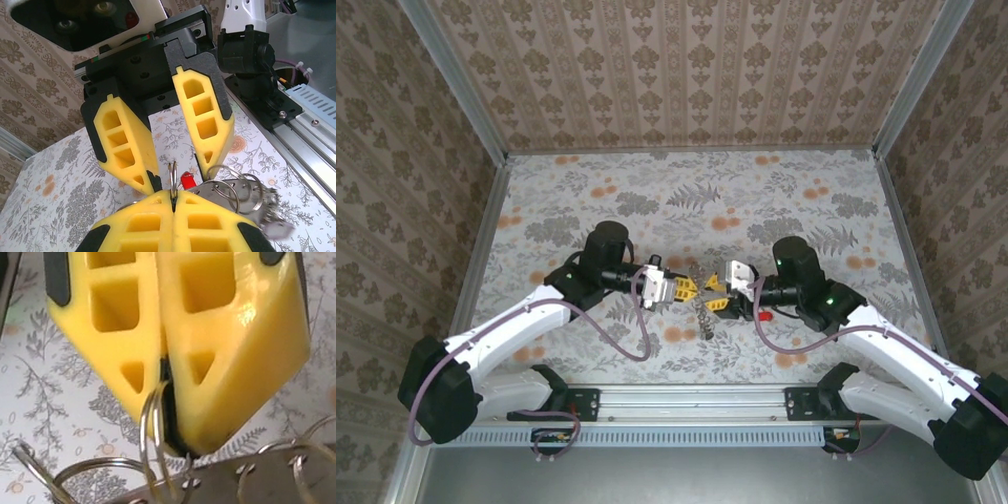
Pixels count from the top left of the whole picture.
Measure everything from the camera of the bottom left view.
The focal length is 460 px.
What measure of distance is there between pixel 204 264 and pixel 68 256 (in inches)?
1.14

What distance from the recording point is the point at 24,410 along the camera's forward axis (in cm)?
37.6

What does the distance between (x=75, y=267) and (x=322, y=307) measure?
460mm

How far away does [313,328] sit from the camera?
0.483 meters

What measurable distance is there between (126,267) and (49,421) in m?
0.300

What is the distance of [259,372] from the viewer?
0.089m

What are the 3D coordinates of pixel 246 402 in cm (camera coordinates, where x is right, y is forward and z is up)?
(1.6, 9.2, -0.5)

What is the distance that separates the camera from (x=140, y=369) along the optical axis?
8.9 centimetres

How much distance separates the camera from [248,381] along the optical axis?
0.088 metres

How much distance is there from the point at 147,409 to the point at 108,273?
28 millimetres

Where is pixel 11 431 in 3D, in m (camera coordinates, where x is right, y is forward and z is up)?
(-0.124, 0.361, -0.042)

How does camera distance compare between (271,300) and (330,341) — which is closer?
(271,300)

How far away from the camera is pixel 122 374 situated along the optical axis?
8.8 cm

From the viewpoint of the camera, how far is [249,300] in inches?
3.20

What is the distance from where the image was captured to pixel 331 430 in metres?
0.391

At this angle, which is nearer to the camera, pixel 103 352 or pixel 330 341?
pixel 103 352

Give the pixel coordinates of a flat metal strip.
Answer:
(272, 495)
